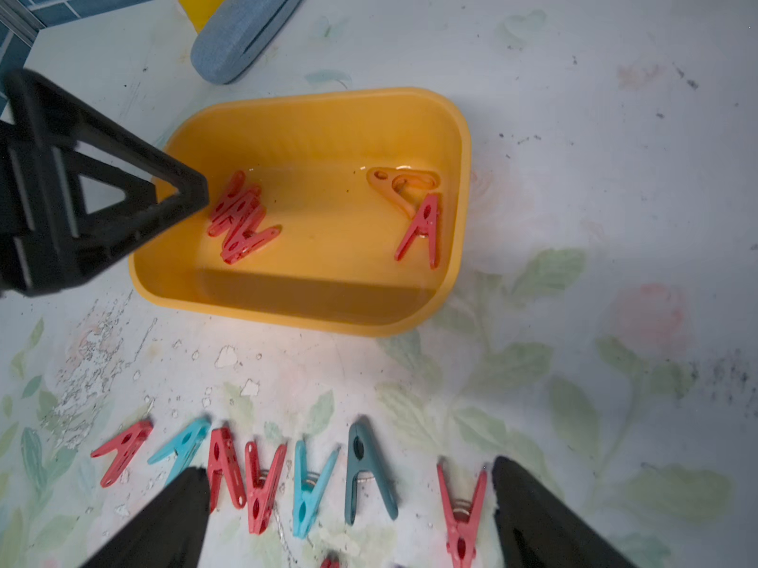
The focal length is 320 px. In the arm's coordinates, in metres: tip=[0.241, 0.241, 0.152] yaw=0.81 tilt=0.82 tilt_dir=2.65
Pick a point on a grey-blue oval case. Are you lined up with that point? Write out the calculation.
Grey-blue oval case: at (241, 39)
Spot straight below the gripper: (398, 437)
Error right in the picture ≈ -0.144 m
Error up in the picture ≈ 0.367 m
Picture right, in the arm's axes = (cos(yaw), sin(yaw)) = (cos(0.81), sin(0.81)) = (0.689, 0.724)
Picture up, in the arm's axes = (-sin(yaw), cos(yaw)) = (-0.724, 0.689)
Move = error right × picture right + error up × picture up = -0.144 × (0.689, 0.724) + 0.367 × (-0.724, 0.689) = (-0.365, 0.149) m
New position = tip + move = (0.241, 0.241) + (-0.365, 0.149) = (-0.124, 0.390) m
Distance to move = √((-0.365)² + 0.149²) = 0.394 m
Lined up (within 0.02 m)? 0.394 ≥ 0.02, so no
